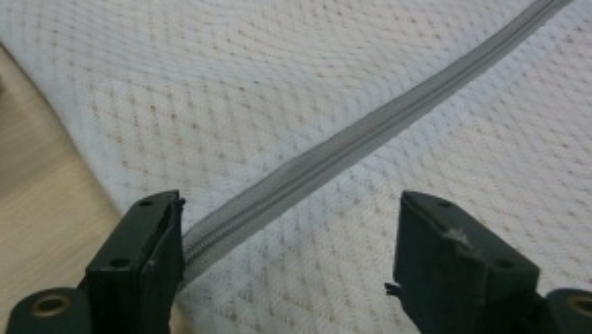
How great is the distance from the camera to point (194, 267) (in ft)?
0.36

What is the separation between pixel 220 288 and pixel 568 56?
0.591 feet

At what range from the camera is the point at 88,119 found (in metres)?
0.14

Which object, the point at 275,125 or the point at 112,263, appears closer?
the point at 112,263

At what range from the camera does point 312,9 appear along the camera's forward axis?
0.20 meters

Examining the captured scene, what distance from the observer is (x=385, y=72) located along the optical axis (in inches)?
6.99

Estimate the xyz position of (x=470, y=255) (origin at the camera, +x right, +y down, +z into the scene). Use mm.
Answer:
(29, 15, 75)

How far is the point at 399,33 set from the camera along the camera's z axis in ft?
0.63

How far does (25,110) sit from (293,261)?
10.2 cm

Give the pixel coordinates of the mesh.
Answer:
[332, 51]

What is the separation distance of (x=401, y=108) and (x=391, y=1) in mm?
65

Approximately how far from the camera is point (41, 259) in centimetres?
11.5

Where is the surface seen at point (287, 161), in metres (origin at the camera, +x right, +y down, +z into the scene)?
(-0.003, -0.001, 0.146)

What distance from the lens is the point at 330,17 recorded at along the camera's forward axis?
19.5 centimetres

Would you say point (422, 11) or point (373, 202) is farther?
point (422, 11)

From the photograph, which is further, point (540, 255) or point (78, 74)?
point (78, 74)

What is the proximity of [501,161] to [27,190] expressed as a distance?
15.7 cm

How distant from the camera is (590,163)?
16.7 centimetres
